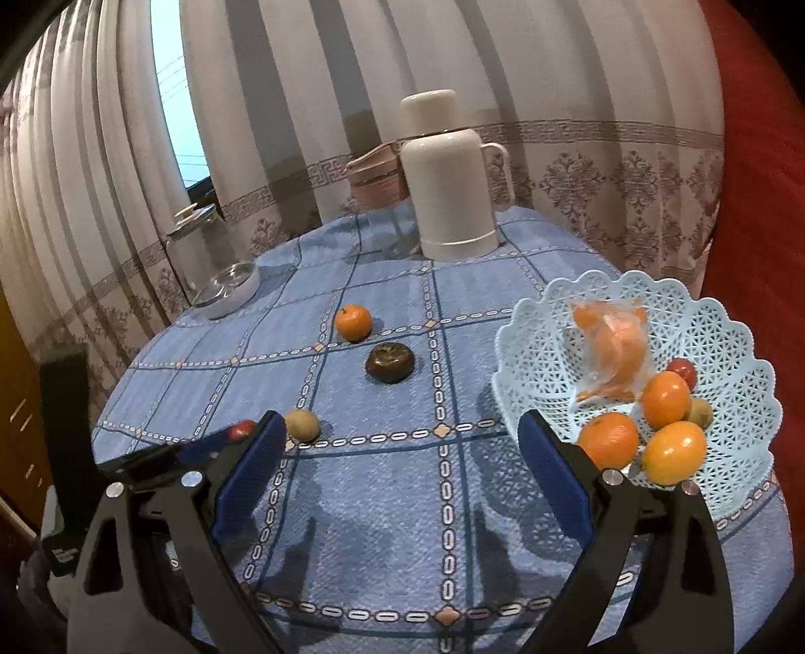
depth of the white lattice plastic basket: 21 centimeters
the dark brown fruit located at [390, 361] - width: 4 centimeters
